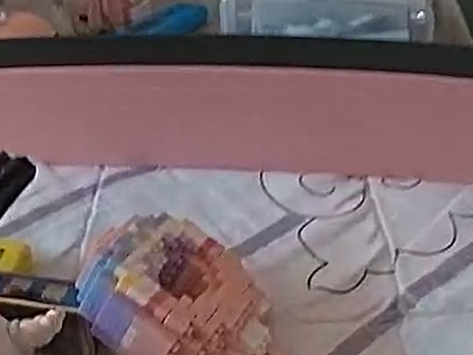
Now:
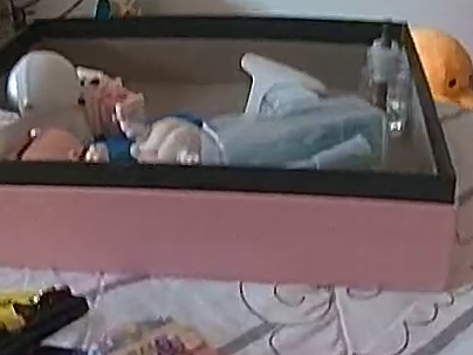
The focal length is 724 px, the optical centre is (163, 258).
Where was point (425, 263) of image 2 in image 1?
[469, 149]
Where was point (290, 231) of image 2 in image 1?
[318, 111]
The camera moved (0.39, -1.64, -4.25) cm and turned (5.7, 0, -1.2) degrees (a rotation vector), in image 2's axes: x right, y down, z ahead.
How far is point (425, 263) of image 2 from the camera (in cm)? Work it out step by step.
Same point in image 1: (469, 149)
Lens distortion: too large to triangulate
Depth by eye ≈ 31.3 cm
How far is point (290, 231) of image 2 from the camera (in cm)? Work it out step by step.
Same point in image 1: (318, 111)
Lens distortion: too large to triangulate
Depth by eye ≈ 31.9 cm
